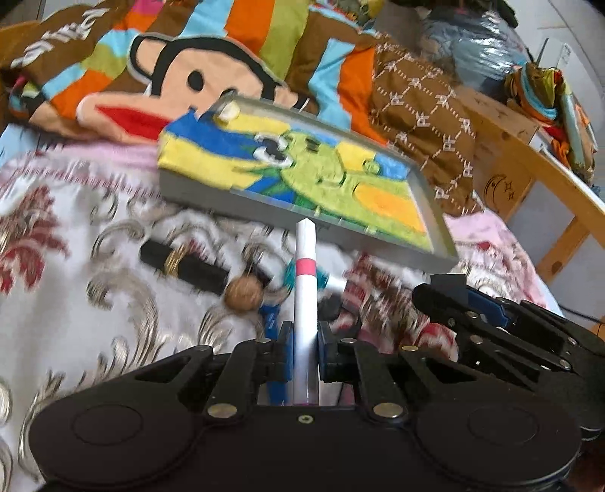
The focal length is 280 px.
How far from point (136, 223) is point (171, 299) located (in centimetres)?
9.8

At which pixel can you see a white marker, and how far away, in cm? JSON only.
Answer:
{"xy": [304, 299], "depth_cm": 15.1}

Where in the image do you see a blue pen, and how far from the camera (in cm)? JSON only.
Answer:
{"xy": [271, 322], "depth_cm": 21.2}

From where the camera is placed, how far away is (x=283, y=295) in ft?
0.783

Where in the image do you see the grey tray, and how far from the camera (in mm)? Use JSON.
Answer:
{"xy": [441, 235], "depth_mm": 362}

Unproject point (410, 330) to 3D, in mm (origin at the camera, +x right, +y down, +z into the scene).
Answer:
(94, 61, 239)

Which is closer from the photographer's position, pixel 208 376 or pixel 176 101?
pixel 208 376

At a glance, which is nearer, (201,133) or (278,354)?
(278,354)

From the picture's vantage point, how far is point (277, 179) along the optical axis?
0.344m

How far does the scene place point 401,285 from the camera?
0.278 metres

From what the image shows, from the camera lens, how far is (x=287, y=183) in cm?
34.8

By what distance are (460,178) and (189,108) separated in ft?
1.775

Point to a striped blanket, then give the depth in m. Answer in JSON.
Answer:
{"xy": [212, 64], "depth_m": 0.387}

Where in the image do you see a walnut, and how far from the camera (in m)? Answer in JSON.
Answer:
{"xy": [243, 294], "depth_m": 0.209}

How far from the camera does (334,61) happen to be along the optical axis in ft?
1.669

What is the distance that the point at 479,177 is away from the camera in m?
0.636

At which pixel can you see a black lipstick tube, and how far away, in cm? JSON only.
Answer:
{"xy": [185, 267], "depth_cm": 21.3}

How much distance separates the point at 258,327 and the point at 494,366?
164mm

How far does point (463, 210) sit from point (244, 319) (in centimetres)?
47.1

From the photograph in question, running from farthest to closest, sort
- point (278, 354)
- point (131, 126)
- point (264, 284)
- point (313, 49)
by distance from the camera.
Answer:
1. point (313, 49)
2. point (131, 126)
3. point (264, 284)
4. point (278, 354)

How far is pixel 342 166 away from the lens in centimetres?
42.4

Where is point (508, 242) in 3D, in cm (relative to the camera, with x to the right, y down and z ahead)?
(40.3, -3.9, 45.9)

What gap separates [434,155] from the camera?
1.718ft
